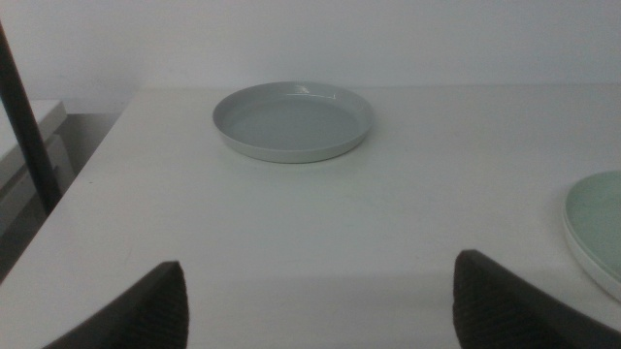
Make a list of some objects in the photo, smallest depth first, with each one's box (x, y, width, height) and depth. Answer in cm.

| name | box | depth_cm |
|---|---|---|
| black pole | [0, 23, 61, 191] | 35.7 |
| green plate | [565, 172, 56, 129] | 38.1 |
| gray plate | [213, 81, 160, 82] | 52.3 |

